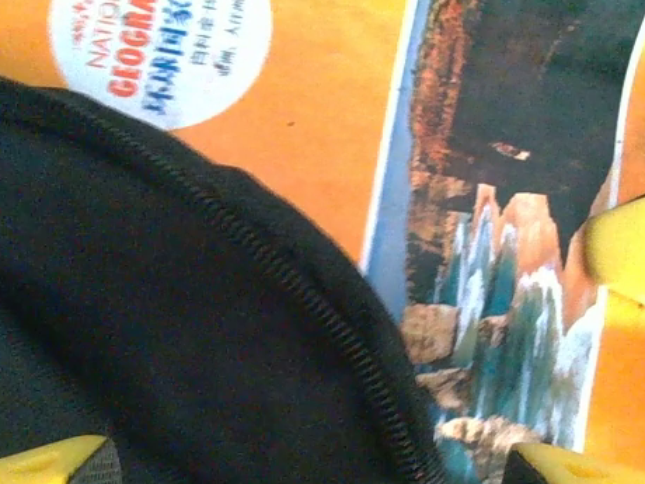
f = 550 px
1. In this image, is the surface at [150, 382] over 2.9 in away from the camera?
yep
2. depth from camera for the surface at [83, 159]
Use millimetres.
102 mm
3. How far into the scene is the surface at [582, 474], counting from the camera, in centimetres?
7.8 cm
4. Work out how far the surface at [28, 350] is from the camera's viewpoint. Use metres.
0.105 m
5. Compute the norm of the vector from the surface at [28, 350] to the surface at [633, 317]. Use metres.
0.123 m
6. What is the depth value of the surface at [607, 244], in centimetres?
11.4 cm
